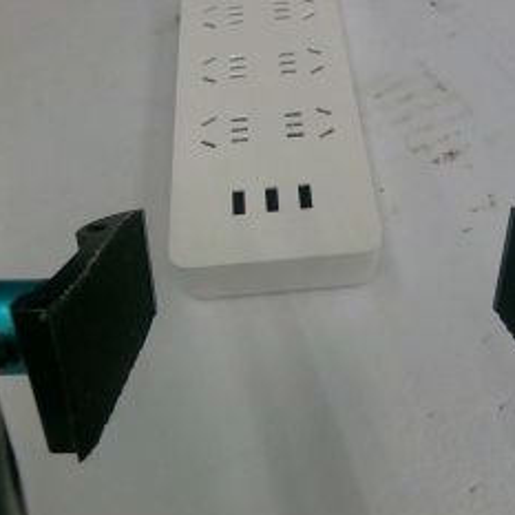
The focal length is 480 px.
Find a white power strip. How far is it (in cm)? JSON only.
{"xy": [275, 228], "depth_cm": 19.2}
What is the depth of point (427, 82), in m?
0.269
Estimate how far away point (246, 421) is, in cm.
18.6
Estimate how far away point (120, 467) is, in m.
0.180
